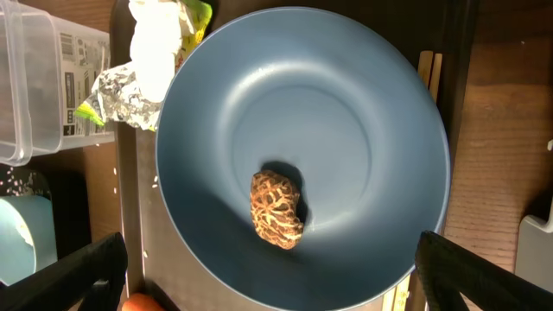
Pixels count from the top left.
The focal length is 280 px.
The distance from the camera to point (x=535, y=211) is 0.173 meters.
Point (x=51, y=51) has a depth from the camera of 0.227 meters.
Looking through the camera, point (x=200, y=73) is about 0.212 meters away.
Point (x=543, y=140) is at a depth of 0.167 meters.
Along the camera's viewing axis, point (x=170, y=124) is 0.222 meters out.
